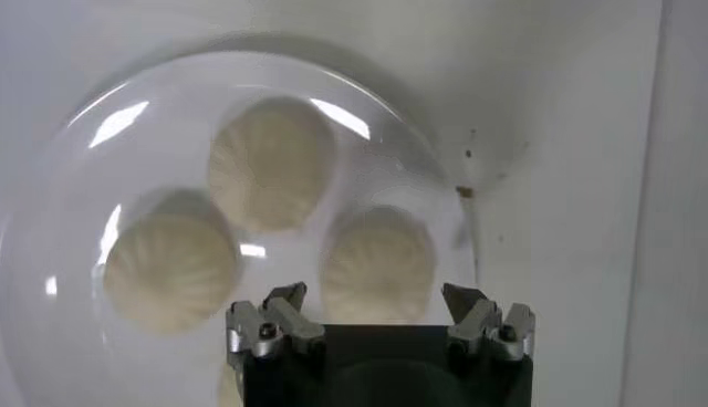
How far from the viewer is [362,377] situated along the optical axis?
5.09 inches

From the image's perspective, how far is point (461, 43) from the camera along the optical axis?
0.862 ft

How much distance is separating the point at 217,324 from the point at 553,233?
25.9 cm

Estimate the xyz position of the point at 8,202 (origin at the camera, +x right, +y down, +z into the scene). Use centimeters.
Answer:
(-23.5, -0.1, 24.2)

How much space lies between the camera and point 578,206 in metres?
0.278

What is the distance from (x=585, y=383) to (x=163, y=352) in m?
0.325

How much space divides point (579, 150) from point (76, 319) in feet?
1.250

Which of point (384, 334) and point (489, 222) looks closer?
point (384, 334)

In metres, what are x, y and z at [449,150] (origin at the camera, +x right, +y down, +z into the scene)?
(0.067, -0.040, 0.267)

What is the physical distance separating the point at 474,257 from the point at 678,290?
0.576 ft

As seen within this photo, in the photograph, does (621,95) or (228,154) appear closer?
(228,154)

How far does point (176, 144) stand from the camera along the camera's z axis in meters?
0.240

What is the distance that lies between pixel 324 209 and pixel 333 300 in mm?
66

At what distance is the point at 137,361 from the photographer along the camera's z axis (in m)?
0.252

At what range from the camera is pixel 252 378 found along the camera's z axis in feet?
0.425

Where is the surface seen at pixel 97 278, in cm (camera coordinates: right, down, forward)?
(-17.8, 5.0, 24.6)

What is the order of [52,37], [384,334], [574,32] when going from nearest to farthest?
[384,334] → [52,37] → [574,32]

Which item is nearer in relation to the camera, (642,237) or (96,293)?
(96,293)

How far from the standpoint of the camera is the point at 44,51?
239mm

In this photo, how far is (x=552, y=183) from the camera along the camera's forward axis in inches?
10.83

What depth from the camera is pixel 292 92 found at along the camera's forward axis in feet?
0.781

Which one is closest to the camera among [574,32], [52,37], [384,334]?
[384,334]

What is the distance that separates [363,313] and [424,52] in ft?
0.636
